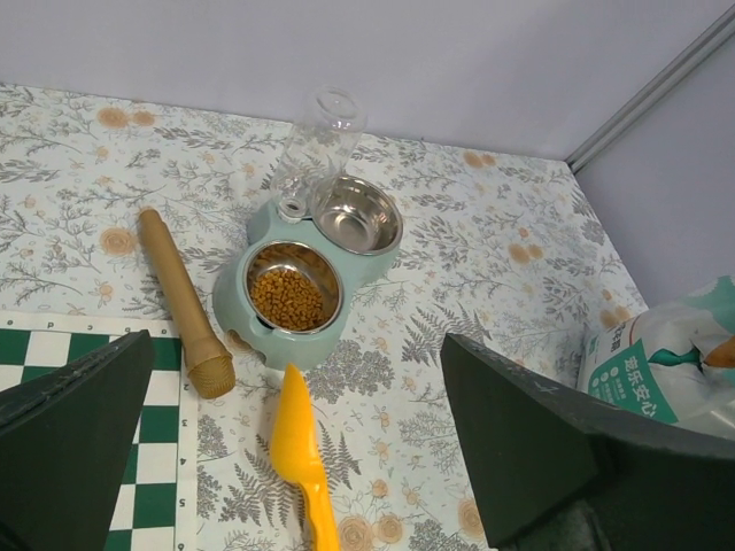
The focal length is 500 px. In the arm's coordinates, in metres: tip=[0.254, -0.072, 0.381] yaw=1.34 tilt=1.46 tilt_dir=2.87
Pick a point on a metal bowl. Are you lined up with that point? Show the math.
Metal bowl: at (284, 255)
Where the gripper would land, going straight down: (165, 514)
Gap right in the image ≈ 0.094 m
Gap up in the image ≈ 0.282 m
Image right, in the arm's axes = (cos(yaw), sin(yaw)) = (cos(1.34), sin(1.34)) = (0.229, 0.973)
Image up, in the arm's axes = (-sin(yaw), cos(yaw)) = (-0.973, 0.229)
Move = gap right · image right + gap up · image up = 0.094 · (0.229, 0.973) + 0.282 · (-0.973, 0.229) = (-0.253, 0.156) m
New position = tip + move = (0.254, -0.072) + (-0.253, 0.156) = (0.001, 0.084) m
Distance to move = √((-0.253)² + 0.156²) = 0.297 m
Lined up (within 0.02 m)? 0.297 ≥ 0.02, so no
